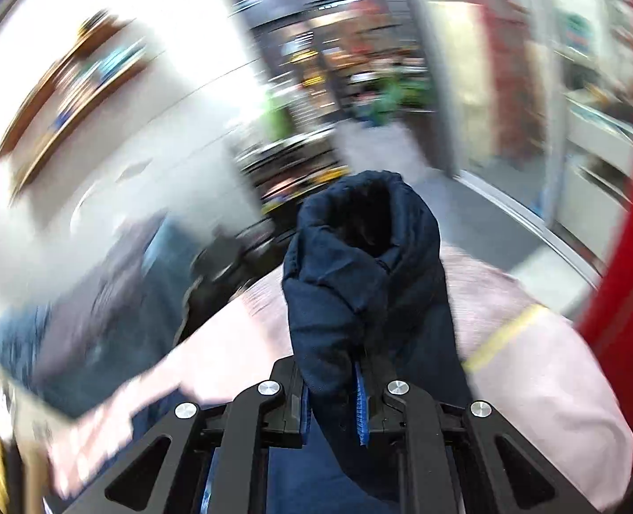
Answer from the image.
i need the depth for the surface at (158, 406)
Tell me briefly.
Roughly 42.5 cm from the viewpoint.
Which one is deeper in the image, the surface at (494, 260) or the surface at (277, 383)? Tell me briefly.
Looks like the surface at (494, 260).
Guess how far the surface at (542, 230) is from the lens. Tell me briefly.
109.2 cm.
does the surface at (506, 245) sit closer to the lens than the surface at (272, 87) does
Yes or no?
no
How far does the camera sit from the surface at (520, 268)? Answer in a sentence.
Its depth is about 104.1 cm.
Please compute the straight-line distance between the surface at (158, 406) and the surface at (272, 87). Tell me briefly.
About 102.4 cm, straight-line.
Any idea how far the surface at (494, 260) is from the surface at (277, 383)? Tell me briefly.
Somewhere around 139.9 cm.
